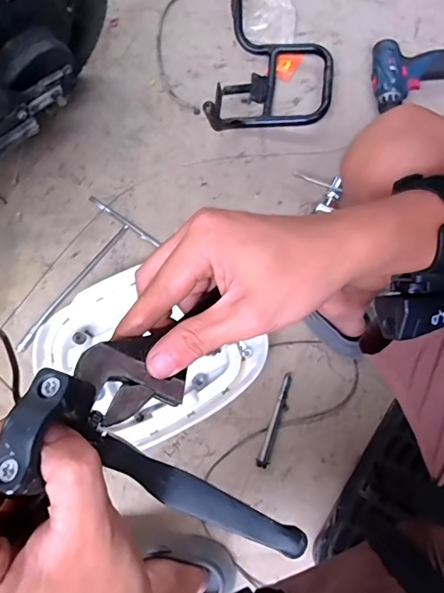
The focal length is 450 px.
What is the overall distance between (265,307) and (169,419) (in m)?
0.53

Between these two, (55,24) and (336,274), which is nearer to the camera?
(336,274)

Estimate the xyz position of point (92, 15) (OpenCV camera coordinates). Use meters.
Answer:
(-0.210, -0.457, 0.755)

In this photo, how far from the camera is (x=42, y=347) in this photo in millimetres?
751

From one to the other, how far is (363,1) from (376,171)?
2.452 ft

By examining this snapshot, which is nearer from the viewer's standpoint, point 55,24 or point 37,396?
point 37,396

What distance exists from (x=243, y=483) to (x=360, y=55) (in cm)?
80.9

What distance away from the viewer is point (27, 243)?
2.716 feet

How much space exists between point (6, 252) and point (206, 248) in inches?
27.91

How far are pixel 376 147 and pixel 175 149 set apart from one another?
1.872ft

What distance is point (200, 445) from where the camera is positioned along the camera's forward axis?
728mm

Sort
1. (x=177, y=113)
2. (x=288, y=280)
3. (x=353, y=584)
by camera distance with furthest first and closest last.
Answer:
1. (x=177, y=113)
2. (x=353, y=584)
3. (x=288, y=280)

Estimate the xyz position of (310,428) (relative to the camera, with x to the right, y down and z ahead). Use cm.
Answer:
(14.2, 21.1, 71.6)

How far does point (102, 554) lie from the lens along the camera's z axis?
0.20 meters

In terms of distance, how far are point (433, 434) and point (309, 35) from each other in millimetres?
793

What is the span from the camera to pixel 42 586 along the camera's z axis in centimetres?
18.8

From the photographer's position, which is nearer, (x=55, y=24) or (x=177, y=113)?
(x=55, y=24)

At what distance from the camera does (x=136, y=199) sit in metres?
0.82

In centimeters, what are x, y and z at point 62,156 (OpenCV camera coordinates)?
(-29.2, -25.7, 85.8)

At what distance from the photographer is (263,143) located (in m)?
0.83

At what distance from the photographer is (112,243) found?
2.647 feet

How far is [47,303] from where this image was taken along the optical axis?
79.3 centimetres

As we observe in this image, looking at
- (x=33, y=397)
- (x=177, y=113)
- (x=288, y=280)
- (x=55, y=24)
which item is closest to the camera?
(x=33, y=397)
